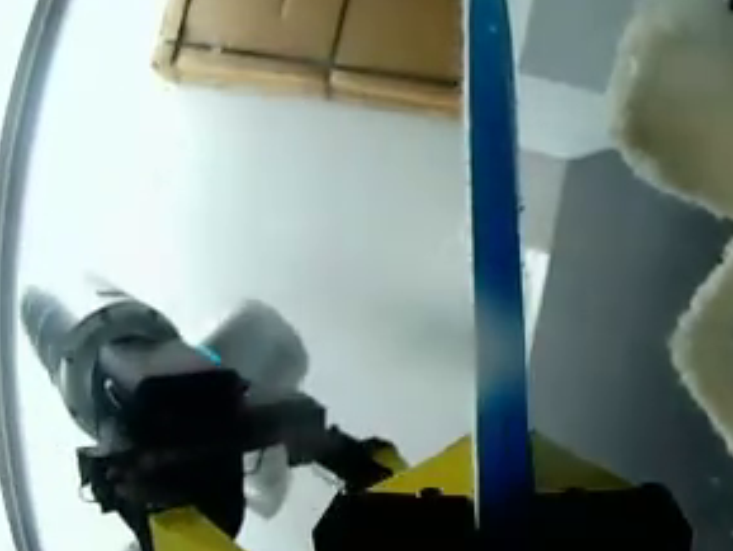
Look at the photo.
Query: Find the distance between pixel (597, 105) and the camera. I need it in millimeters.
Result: The depth is 346 mm.
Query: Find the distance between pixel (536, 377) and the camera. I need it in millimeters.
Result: The depth is 685 mm.
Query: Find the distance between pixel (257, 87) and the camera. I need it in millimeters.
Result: The depth is 1504 mm.
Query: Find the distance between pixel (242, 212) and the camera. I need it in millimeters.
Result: The depth is 1604 mm.
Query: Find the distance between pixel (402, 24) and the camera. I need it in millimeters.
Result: The depth is 1373 mm.
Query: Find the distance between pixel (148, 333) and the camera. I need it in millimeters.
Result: The depth is 307 mm.
